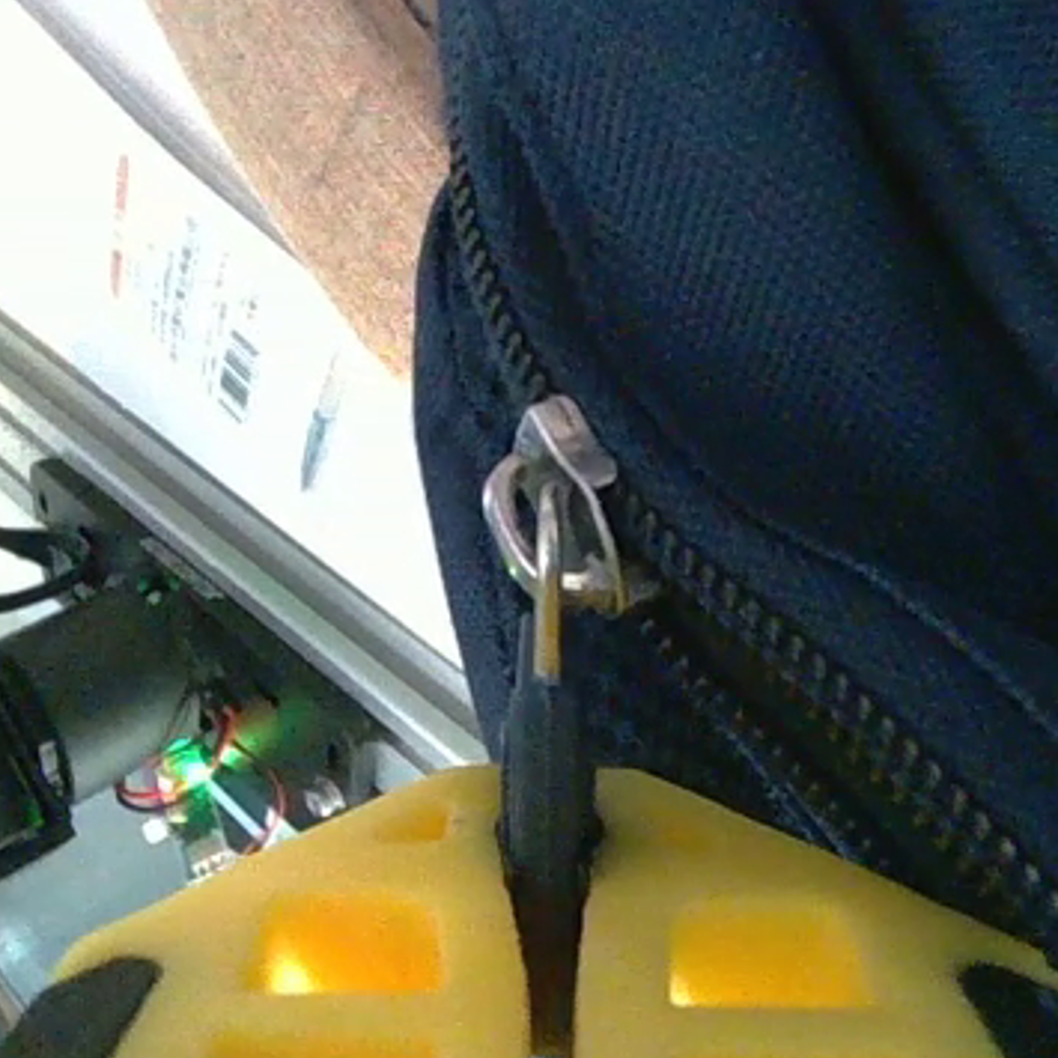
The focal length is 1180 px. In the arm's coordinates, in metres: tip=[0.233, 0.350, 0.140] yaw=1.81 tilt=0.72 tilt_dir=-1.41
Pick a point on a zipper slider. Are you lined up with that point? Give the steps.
Zipper slider: pixel (552, 502)
Where the gripper would land if it went straight down: (627, 772)
Error right in the picture ~ -0.006 m
Error up in the picture ~ 0.025 m
Picture right, in the arm's axes = (cos(yaw), sin(yaw)) = (cos(1.81), sin(1.81)) = (-0.237, 0.972)
Picture up, in the arm's axes = (-sin(yaw), cos(yaw)) = (-0.972, -0.237)
Move = error right * picture right + error up * picture up = -0.006 * (-0.237, 0.972) + 0.025 * (-0.972, -0.237) = (-0.023, -0.012) m
Goal = tip + move = (0.233, 0.350) + (-0.023, -0.012) = (0.210, 0.338) m
Length of the move = sqrt((-0.023)**2 + (-0.012)**2) = 0.026 m
Lined up (within 0.02 m)? 0.026 >= 0.02, so no
